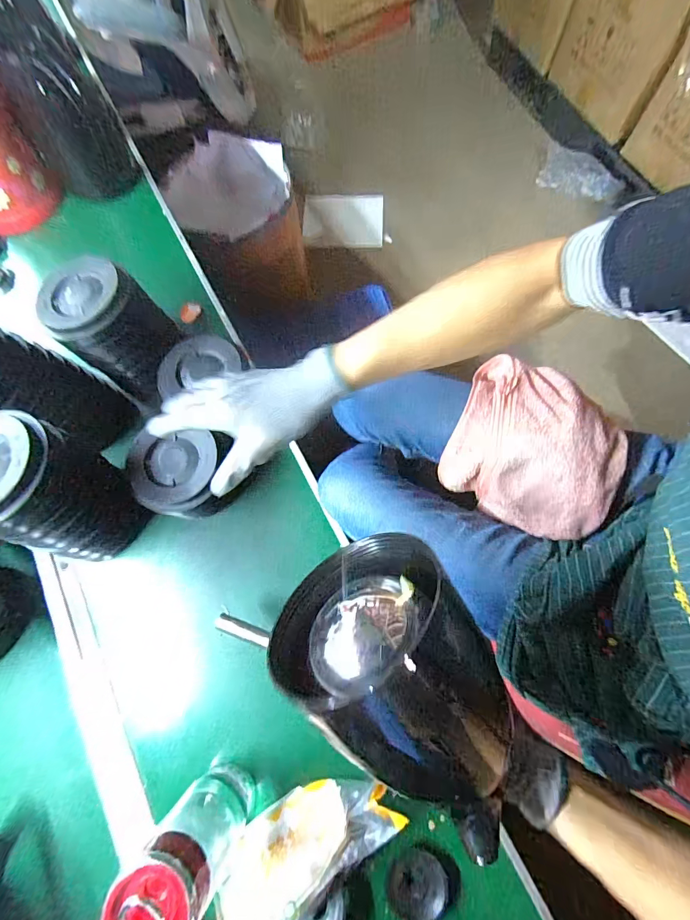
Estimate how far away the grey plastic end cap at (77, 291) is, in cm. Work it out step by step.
Edge pixels: (37, 296), (116, 296)
Physical size ≈ 9.8 cm
Size in the image = 116 - 37 = 79 px
Focal length ≈ 390 px
Distance from the camera = focal length * physical size / size in the image = 390 * 9.8 / 79 = 48.4 cm
